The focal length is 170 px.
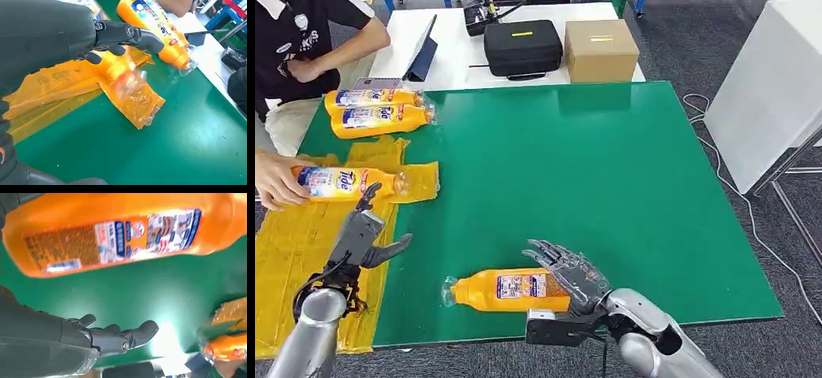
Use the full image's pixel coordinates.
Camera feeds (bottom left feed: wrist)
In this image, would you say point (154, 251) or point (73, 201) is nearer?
point (73, 201)

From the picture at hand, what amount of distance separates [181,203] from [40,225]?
117 mm

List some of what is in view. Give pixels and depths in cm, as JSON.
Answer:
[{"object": "orange detergent bottle", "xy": [124, 235], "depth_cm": 14.8}]

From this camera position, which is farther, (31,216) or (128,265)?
(128,265)

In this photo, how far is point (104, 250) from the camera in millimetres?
156

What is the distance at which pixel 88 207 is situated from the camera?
5.07 inches

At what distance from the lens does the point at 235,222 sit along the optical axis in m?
0.157

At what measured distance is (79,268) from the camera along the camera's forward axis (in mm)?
173

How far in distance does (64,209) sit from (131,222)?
0.054m

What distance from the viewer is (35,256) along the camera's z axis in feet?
0.483

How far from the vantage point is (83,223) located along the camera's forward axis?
13.3cm

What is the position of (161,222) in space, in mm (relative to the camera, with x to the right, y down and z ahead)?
(33, -55, 147)

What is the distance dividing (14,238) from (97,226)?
0.069 meters

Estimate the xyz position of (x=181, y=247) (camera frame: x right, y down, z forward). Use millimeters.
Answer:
(61, -39, 177)

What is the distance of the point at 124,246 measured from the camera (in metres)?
0.157

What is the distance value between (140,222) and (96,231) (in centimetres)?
3.8

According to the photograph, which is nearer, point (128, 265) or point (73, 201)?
point (73, 201)

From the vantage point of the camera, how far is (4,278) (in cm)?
24.9
